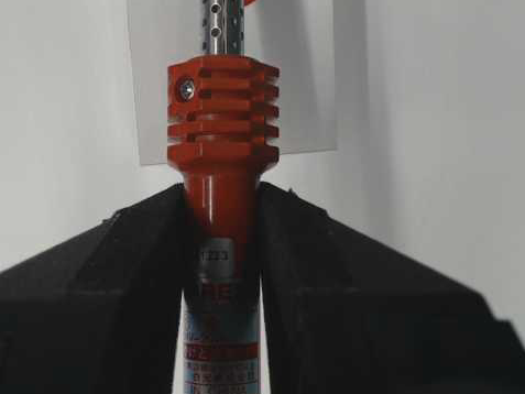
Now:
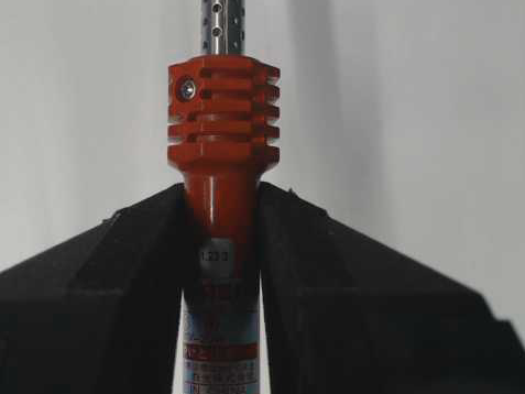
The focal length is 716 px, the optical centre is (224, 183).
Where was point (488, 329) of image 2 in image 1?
on the gripper
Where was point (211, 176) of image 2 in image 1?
moved
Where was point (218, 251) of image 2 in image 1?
moved
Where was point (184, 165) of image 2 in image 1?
on the gripper
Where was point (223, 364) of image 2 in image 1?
moved
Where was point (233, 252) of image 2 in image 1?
moved
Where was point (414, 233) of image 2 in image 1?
out of view
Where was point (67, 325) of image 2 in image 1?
on the gripper
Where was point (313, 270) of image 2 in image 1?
on the gripper
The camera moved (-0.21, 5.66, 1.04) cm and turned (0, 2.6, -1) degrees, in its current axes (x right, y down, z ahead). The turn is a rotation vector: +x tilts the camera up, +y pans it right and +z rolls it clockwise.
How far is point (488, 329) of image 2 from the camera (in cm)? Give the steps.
Match in image 1: it moves with the camera, so can't triangulate
Depth by eye: about 7.4 cm
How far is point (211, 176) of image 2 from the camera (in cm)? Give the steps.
Match in image 1: it moved, so can't triangulate
Depth by eye: about 14.6 cm
